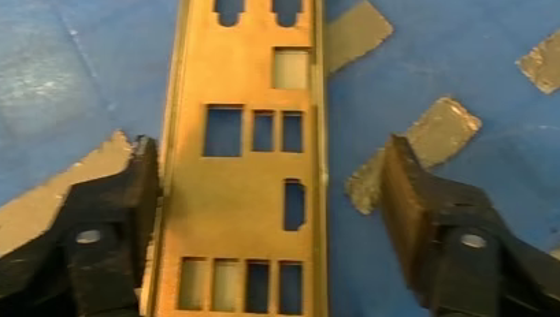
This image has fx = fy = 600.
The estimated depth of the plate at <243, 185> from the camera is 7.2in.
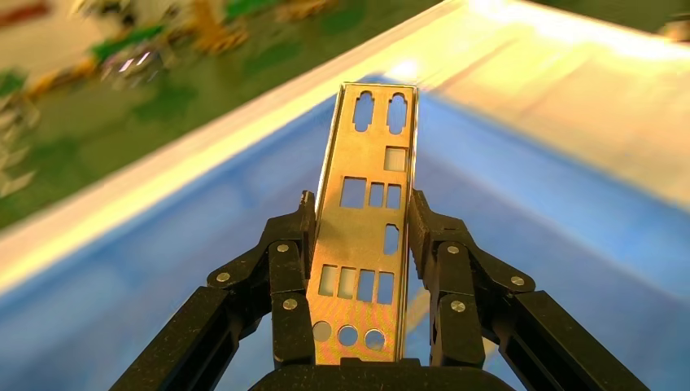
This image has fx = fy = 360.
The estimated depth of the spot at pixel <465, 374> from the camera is 2.7in.
